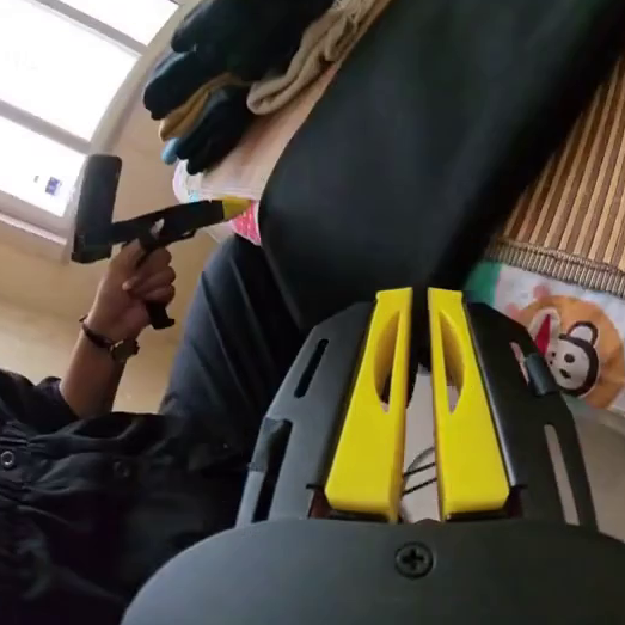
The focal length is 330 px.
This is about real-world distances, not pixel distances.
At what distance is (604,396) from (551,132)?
5.92 inches

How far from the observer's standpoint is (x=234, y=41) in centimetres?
42.6

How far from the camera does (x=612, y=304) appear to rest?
109mm

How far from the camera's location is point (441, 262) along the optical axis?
0.571 ft

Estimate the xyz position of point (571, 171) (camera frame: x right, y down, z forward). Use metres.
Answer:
(0.135, -0.078, 0.132)

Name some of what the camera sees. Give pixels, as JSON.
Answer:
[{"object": "window", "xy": [43, 28]}, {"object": "black pants", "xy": [461, 75]}]

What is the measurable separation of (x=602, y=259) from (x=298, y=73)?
490 mm

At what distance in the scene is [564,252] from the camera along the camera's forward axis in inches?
5.13

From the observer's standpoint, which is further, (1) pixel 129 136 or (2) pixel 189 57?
(1) pixel 129 136

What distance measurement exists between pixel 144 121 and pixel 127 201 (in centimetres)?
35.2

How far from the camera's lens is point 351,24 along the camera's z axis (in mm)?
381

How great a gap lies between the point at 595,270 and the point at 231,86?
1.956 feet

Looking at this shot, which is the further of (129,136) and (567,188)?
(129,136)

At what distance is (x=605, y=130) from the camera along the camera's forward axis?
0.116 m

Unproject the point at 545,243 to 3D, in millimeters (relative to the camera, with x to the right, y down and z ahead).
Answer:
(118, -36, 140)

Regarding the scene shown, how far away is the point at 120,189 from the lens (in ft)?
4.452

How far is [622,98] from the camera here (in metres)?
0.107

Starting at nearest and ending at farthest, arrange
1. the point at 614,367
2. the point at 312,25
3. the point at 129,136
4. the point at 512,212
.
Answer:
1. the point at 614,367
2. the point at 512,212
3. the point at 312,25
4. the point at 129,136
